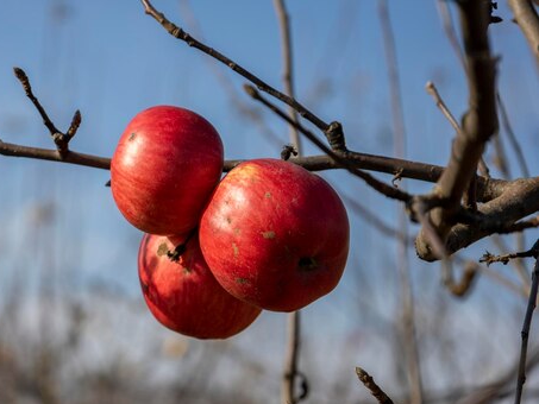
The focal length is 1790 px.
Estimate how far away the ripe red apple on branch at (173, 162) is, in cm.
85.5
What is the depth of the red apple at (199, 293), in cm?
89.4
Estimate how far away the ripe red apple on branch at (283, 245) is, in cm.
83.0
